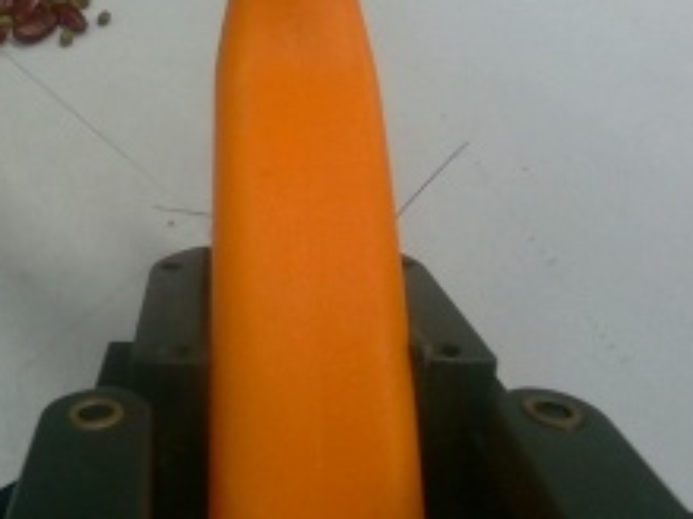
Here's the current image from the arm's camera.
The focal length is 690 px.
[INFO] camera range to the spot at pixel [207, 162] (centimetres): 21
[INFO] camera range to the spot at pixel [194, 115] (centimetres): 22
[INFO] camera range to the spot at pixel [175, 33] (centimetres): 24
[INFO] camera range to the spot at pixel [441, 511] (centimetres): 8
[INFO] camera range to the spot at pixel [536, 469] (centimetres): 7
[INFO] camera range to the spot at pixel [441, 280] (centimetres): 21
